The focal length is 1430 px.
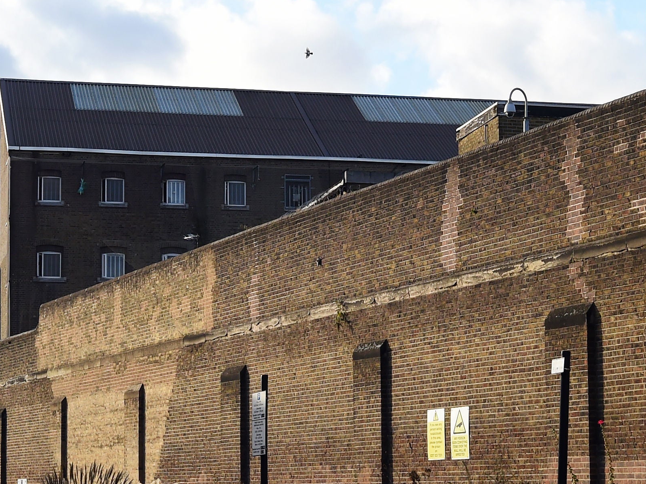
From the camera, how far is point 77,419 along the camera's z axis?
124 ft

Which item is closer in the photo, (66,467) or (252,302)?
(252,302)

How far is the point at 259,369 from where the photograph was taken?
1086 inches

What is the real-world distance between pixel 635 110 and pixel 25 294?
45450mm

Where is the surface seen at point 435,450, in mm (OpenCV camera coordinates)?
(1702, 3153, 21476)

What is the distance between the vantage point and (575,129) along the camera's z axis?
61.2ft

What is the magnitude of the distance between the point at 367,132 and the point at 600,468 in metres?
49.7

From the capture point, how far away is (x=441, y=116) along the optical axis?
69.3 metres

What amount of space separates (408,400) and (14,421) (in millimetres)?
23396

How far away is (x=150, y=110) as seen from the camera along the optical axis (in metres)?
65.3

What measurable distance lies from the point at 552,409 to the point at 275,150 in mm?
45904

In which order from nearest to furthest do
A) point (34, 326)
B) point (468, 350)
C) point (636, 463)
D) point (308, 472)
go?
point (636, 463) < point (468, 350) < point (308, 472) < point (34, 326)

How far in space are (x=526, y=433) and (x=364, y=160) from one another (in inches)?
1799

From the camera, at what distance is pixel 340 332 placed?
967 inches

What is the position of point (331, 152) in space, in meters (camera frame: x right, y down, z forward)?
(0.38, -4.03, 64.58)

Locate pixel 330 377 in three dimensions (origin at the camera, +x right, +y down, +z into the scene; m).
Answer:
(0.13, 2.36, 24.79)

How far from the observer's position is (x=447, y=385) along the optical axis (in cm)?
2133

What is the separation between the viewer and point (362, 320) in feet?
78.3

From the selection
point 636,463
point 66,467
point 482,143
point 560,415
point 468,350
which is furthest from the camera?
point 66,467

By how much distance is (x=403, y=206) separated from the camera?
23008mm

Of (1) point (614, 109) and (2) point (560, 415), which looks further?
(1) point (614, 109)

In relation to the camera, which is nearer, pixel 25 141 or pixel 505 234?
pixel 505 234

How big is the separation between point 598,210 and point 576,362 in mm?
1954
